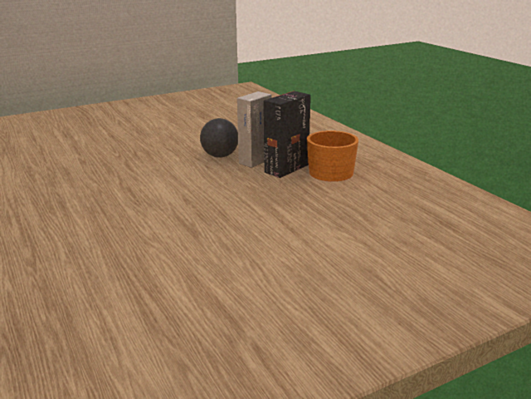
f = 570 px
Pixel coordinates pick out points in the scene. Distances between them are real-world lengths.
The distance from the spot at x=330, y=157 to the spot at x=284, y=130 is 6.9 centimeters.
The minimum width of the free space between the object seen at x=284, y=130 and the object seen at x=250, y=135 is 2.5 centimeters.
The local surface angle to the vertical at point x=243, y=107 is 0°.
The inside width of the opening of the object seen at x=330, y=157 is 6.1 centimeters.
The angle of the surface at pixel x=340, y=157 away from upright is 5°.
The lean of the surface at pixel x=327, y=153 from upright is 4°.
